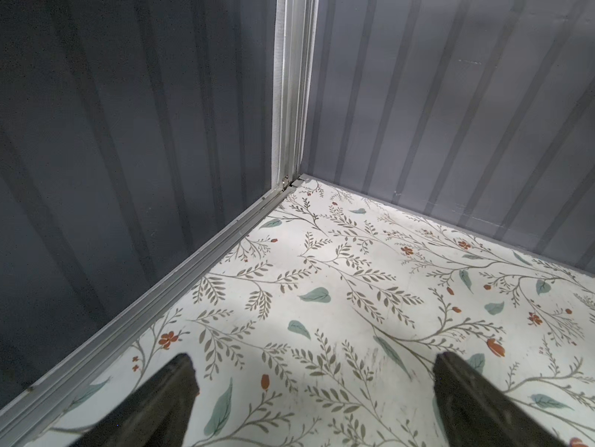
> Give the depth of the point at (337,164) relative to the camera. Use m. Round it.
0.44 metres
> For the point at (525,297) and the point at (243,308), which is farther from the camera?
the point at (525,297)
> Which lies at the greater depth: the point at (75,221) or the point at (223,111)?
the point at (223,111)
> Which is at less depth: the point at (409,342) or the point at (331,239)?
the point at (409,342)
> Next, the distance between the point at (243,308) and the point at (223,111). Use m. Round it.
0.22 metres
